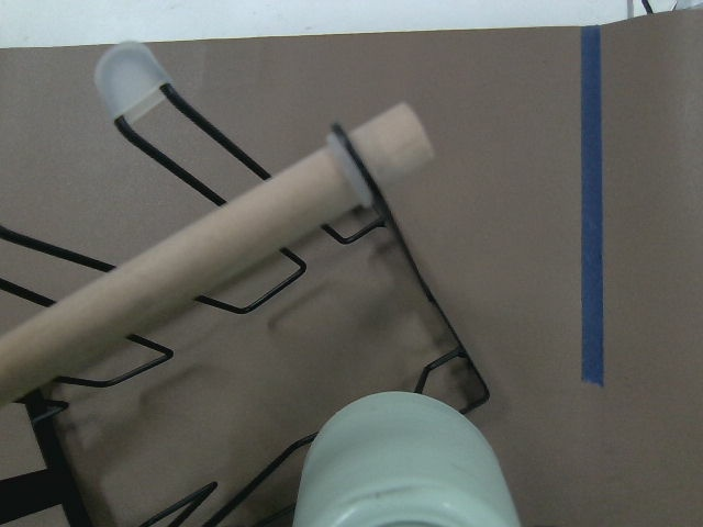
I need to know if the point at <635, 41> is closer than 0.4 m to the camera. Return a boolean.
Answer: True
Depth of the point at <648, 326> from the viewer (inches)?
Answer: 10.0 in
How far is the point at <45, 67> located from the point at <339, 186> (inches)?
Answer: 13.9 in
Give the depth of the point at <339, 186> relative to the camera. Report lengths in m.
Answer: 0.105 m
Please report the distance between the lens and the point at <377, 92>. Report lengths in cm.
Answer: 30.5 cm
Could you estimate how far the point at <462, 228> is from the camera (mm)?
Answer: 280 mm
